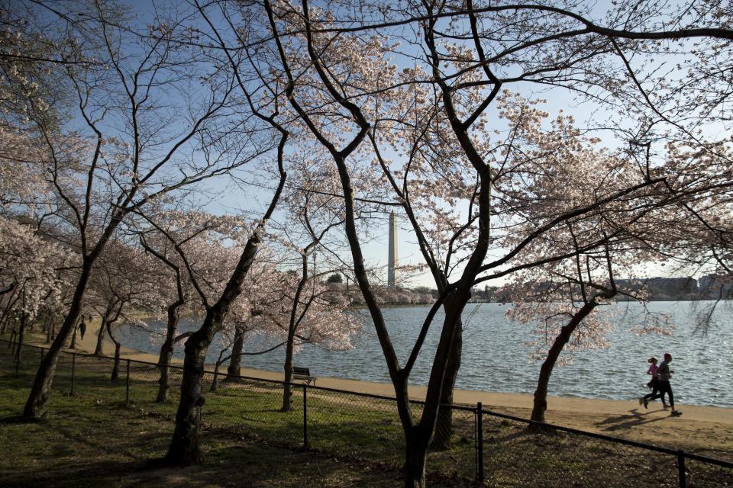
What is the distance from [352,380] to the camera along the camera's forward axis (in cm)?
2302

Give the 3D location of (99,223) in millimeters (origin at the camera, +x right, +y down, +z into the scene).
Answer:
(-7481, -567, 13633)

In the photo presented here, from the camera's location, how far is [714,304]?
11000mm

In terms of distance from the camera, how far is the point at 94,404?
12320mm

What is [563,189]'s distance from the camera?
31.2 feet

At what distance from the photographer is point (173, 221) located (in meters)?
13.0

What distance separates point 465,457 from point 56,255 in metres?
17.8

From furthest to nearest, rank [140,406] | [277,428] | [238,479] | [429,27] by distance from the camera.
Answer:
[140,406], [277,428], [238,479], [429,27]

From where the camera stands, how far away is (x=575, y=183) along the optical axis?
9.66 metres

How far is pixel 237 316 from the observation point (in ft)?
63.8

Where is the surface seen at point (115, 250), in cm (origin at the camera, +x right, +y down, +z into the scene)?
(-937, 24, 1817)

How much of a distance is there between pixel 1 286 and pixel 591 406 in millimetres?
25347

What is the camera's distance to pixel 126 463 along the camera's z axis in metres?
6.98

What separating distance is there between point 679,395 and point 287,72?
2099 centimetres

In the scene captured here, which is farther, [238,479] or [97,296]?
[97,296]

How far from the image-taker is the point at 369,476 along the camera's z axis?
271 inches

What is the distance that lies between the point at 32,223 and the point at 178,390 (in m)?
8.15

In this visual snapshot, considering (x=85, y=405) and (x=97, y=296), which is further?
(x=97, y=296)

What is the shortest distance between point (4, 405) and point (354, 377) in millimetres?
15522

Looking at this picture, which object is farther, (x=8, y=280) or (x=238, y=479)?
(x=8, y=280)

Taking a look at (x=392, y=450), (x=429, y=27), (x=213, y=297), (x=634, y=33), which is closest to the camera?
(x=634, y=33)

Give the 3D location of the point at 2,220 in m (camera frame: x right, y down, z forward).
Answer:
(-8.34, -0.53, 11.15)

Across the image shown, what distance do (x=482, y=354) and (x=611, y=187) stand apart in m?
25.7
